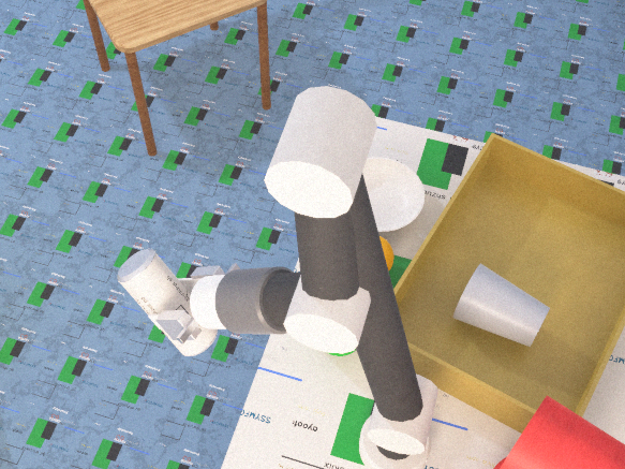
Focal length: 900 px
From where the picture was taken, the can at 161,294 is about one hundred two centimetres away.
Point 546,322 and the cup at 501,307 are eleven centimetres apart.
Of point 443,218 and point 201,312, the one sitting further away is point 443,218.
